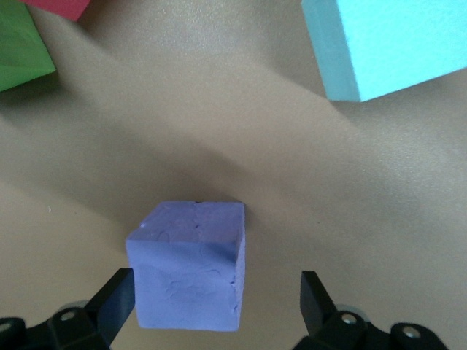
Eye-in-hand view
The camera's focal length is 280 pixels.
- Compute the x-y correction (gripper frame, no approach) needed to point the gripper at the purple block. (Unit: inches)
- Left by 0.6 in, then up by 1.0 in
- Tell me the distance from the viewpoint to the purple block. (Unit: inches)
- Roughly 5.9 in
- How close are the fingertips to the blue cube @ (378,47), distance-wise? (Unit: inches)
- Roughly 5.6 in
